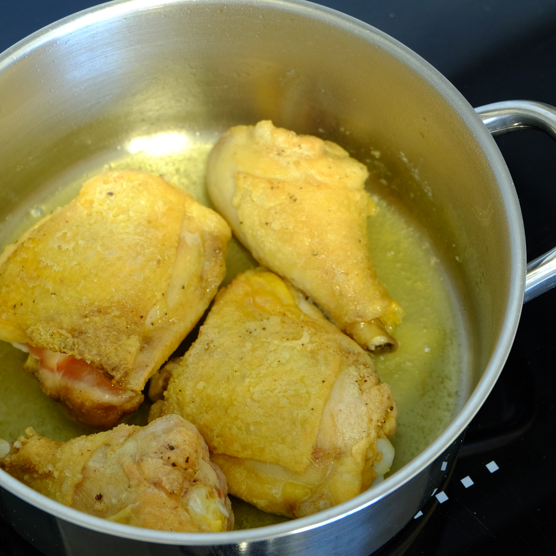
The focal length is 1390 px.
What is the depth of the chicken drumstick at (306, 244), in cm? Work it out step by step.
Opposite edges: (209, 155), (403, 315)
True size ≈ 11.7 cm
Size in the image = √((403 − 209)² + (315 − 155)²) = 251 px
Depth = focal length × true size ÷ size in the image = 1390 × 11.7 ÷ 251 = 64.8 cm
